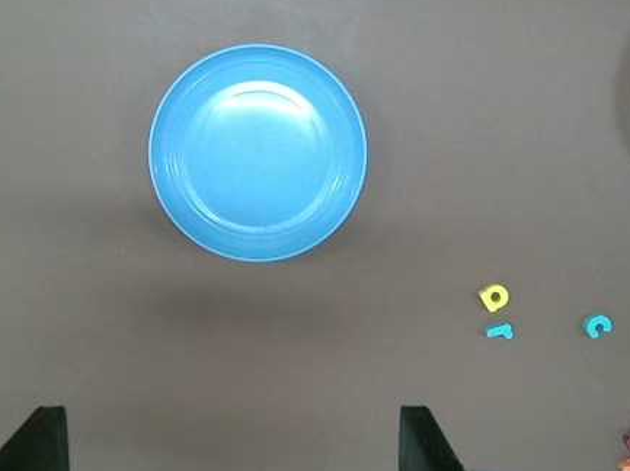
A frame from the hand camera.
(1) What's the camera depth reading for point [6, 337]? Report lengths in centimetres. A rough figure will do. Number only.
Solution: 54
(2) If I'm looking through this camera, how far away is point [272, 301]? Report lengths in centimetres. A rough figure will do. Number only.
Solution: 56
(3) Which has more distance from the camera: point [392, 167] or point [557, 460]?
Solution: point [557, 460]
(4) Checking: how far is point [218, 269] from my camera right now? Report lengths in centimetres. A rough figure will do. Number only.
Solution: 55
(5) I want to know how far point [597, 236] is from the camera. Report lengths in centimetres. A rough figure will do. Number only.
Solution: 58
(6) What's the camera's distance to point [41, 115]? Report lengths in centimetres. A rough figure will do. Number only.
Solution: 50
